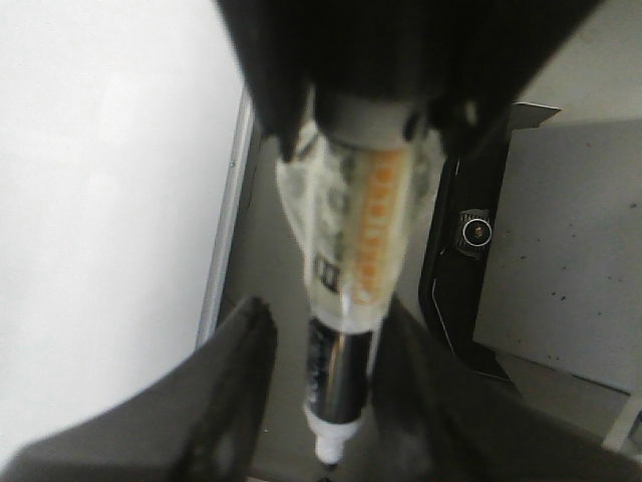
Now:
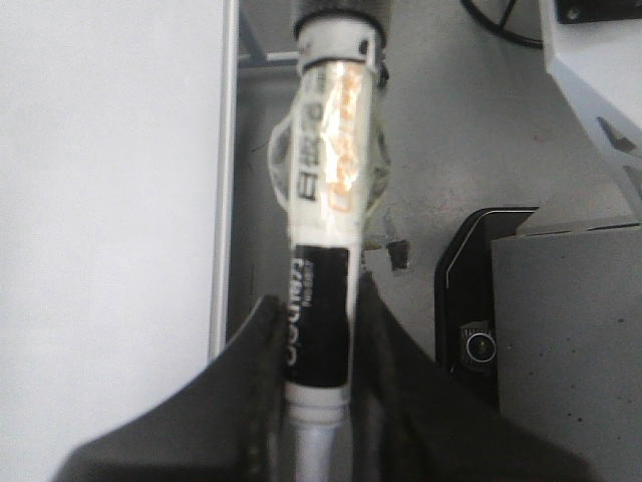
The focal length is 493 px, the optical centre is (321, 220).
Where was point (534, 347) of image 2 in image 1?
[532, 233]
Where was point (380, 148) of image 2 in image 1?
moved
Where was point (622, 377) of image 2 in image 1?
[618, 259]
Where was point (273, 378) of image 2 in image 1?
on the gripper
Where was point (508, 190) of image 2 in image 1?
[538, 88]
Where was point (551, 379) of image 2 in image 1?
[543, 261]
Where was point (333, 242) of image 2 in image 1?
moved
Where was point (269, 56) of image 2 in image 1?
out of view
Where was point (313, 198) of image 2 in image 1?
moved
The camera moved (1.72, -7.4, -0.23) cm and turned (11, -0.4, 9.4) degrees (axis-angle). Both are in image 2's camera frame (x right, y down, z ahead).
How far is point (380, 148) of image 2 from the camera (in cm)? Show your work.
Same point in image 1: it moved, so can't triangulate
Estimated depth ≈ 11.3 cm
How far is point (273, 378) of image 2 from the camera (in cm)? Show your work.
Same point in image 1: it moves with the camera, so can't triangulate
Estimated depth ≈ 9.3 cm
